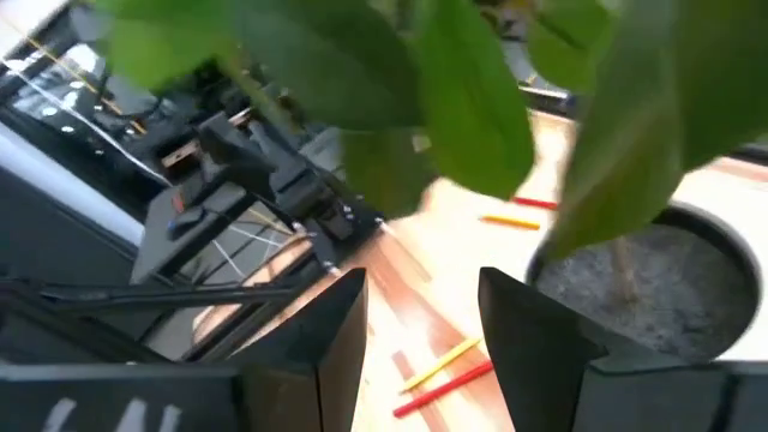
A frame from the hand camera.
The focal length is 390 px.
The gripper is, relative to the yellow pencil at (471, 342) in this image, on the left.
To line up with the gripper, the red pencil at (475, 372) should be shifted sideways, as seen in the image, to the left.
